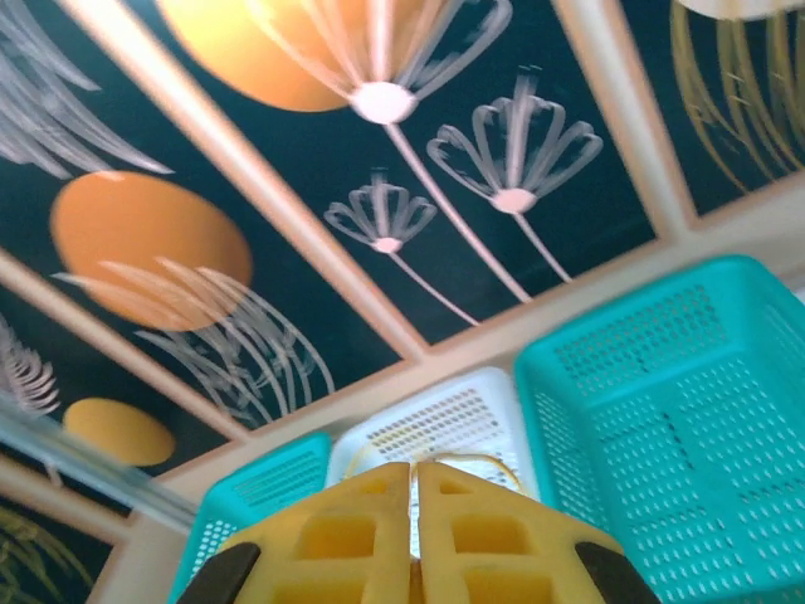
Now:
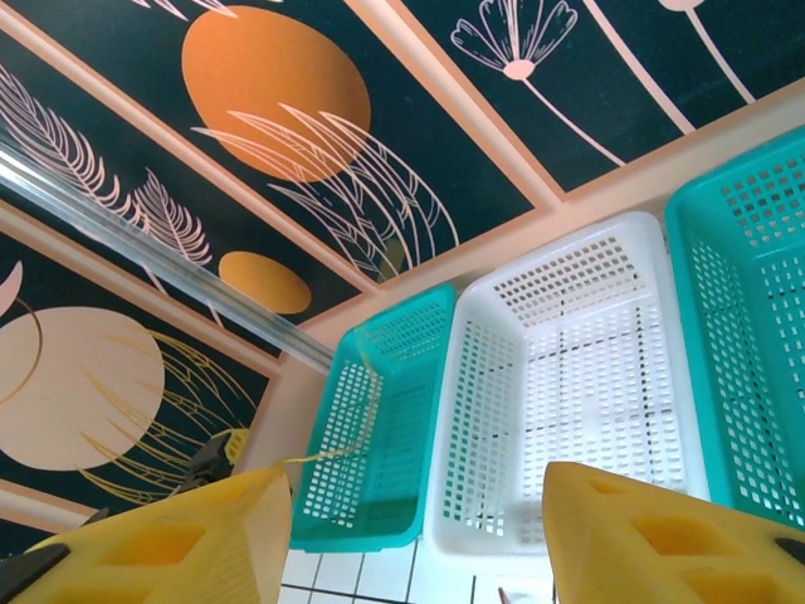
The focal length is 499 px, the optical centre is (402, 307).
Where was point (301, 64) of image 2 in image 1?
[183, 226]
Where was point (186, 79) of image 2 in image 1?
[56, 230]
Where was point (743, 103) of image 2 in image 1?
[563, 282]
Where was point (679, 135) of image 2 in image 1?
[519, 303]
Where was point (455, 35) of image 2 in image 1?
[329, 215]
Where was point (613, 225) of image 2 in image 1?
[472, 378]
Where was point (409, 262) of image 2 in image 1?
[283, 409]
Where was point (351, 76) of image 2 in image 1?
[233, 239]
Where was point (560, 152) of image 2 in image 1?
[424, 313]
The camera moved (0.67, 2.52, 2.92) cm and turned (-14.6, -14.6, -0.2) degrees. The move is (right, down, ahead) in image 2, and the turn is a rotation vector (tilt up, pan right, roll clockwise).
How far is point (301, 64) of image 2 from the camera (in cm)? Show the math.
In image 1: (183, 226)
Lens distortion: small
Corrected for the turn = (183, 226) rotated by (14.6, 14.6, 0.2) degrees = (313, 98)
Shift in y = 98 - 64 = 34 px
Pixels from centre = 98 - 307 = -209 px
Depth = (focal length * move down - pixels from centre * move ahead) / shift = (499 * 2.52 - (-209) * 2.92) / 34 = (1257.48 - (-610.28)) / 34 = 1867.76 / 34 = 54.9 cm
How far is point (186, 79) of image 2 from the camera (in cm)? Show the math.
In image 1: (56, 230)
Lens distortion: small
Corrected for the turn = (56, 230) rotated by (14.6, 14.6, 0.2) degrees = (203, 110)
Shift in y = 110 - 79 = 31 px
Pixels from centre = 110 - 307 = -197 px
Depth = (focal length * move down - pixels from centre * move ahead) / shift = (499 * 2.52 - (-197) * 2.92) / 31 = (1257.48 - (-575.24)) / 31 = 1832.72 / 31 = 59.1 cm
